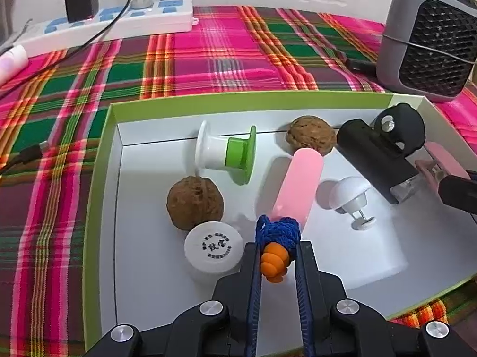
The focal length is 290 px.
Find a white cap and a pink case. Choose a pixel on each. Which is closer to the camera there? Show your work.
White cap: at (212, 244), depth: about 12.1 cm
Pink case: at (299, 187), depth: about 14.6 cm
Comparison: 12.1 < 14.6
Answer: white cap
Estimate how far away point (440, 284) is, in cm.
14.3
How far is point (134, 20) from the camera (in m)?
0.280
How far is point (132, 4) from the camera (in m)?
0.296
